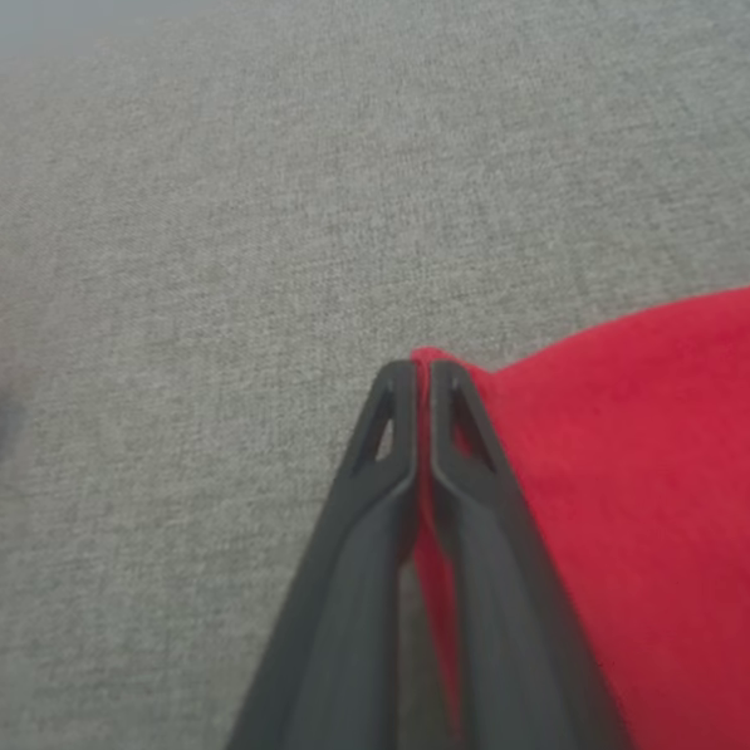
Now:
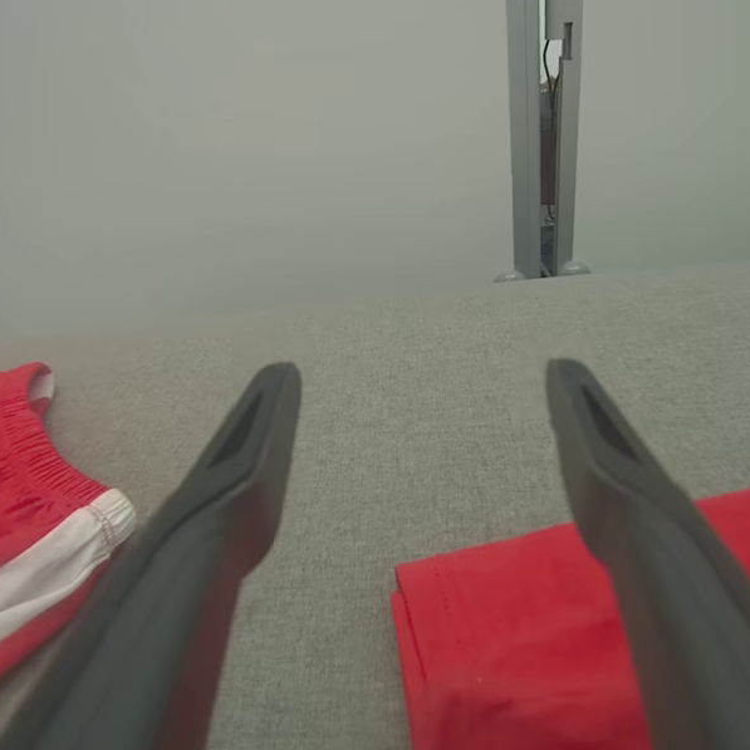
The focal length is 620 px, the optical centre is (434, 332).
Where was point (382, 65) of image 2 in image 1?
out of view
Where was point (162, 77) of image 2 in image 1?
out of view
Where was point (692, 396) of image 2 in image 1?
out of view
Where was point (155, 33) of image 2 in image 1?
out of view
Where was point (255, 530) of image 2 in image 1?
on the gripper
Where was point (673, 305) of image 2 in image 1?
out of view
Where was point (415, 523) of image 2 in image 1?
[551, 333]
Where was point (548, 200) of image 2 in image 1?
out of view
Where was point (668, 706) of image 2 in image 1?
on the gripper
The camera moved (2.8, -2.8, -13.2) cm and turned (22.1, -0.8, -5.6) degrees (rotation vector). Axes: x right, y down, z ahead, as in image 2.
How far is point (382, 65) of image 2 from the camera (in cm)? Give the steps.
Same point in image 1: out of view, so can't triangulate
Estimated depth: about 60.2 cm
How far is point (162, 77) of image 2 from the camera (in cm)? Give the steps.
Same point in image 1: out of view, so can't triangulate
Estimated depth: about 60.8 cm
